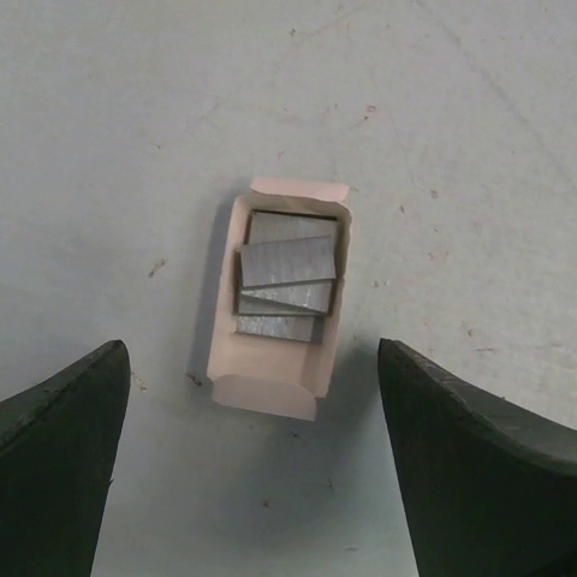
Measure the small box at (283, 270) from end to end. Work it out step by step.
True size ≈ 6.6 cm
Edges: (265, 411), (295, 180)
Apparent size = √((295 − 265)² + (411 − 180)²) = 233 px
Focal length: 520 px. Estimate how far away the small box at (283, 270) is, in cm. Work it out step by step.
Depth = focal length × true size ÷ apparent size = 520 × 6.6 ÷ 233 = 14.7 cm
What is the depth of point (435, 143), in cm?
16.0
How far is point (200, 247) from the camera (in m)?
0.164
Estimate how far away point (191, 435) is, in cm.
15.7
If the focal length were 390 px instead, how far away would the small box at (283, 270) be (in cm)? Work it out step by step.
Depth = focal length × true size ÷ apparent size = 390 × 6.6 ÷ 233 = 11.0 cm
